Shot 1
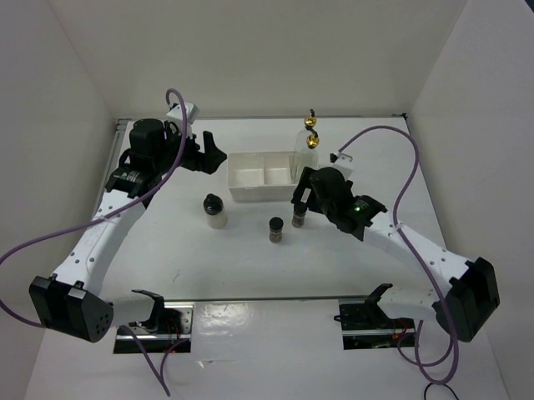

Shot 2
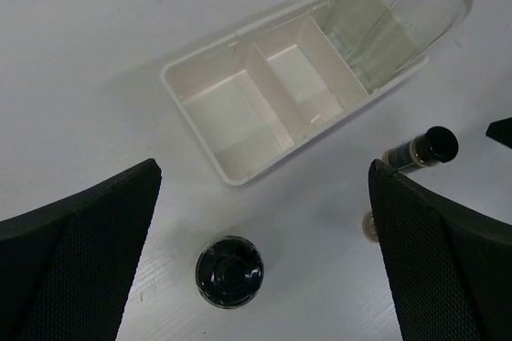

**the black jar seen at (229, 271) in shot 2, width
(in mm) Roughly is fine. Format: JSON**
{"estimate_mm": 56}

